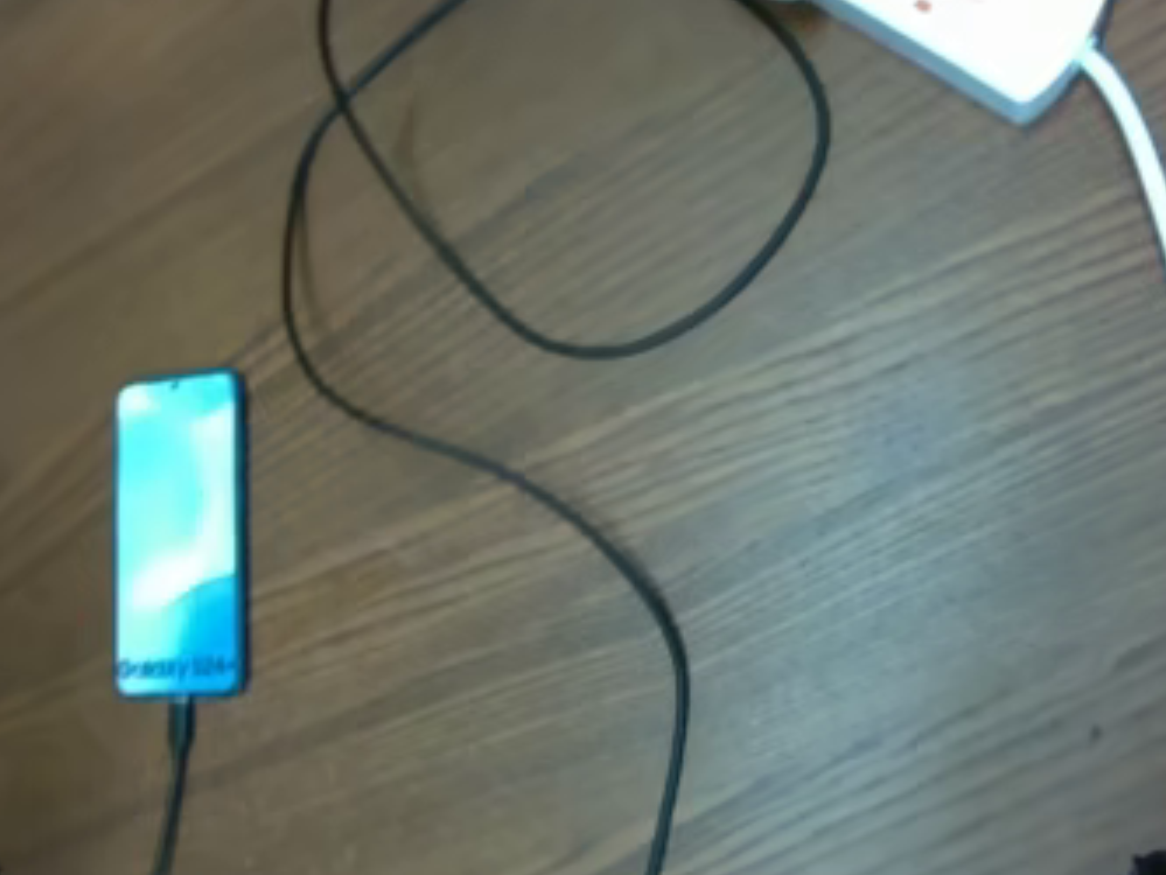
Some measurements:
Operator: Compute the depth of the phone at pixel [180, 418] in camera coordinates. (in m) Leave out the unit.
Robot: 0.563
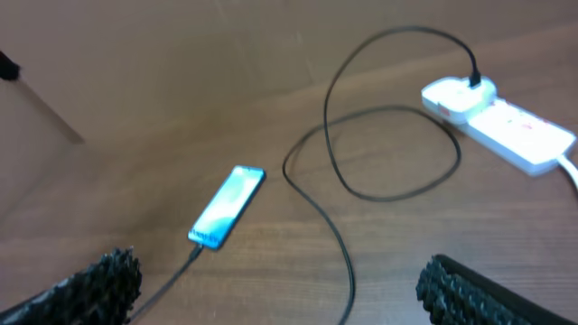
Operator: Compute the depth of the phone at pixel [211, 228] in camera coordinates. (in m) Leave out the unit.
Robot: 0.469
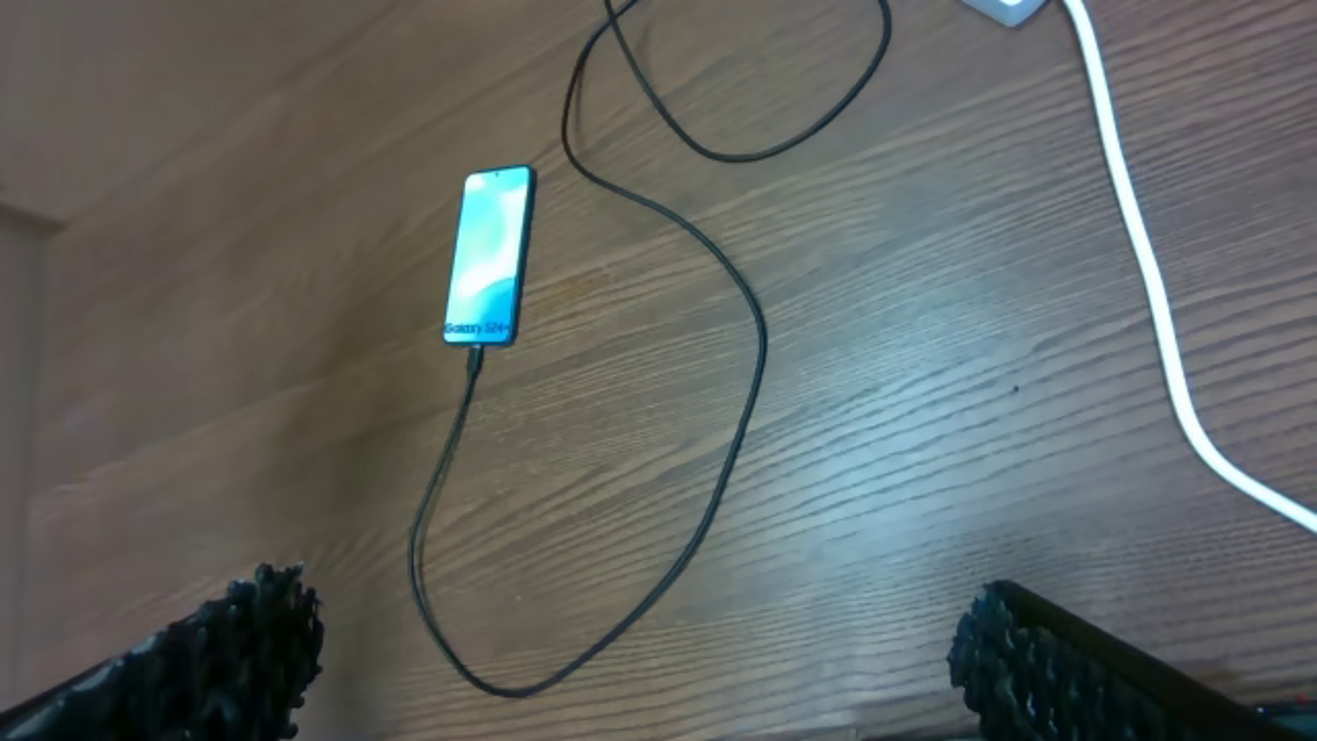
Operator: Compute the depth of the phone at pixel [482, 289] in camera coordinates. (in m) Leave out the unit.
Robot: 0.572
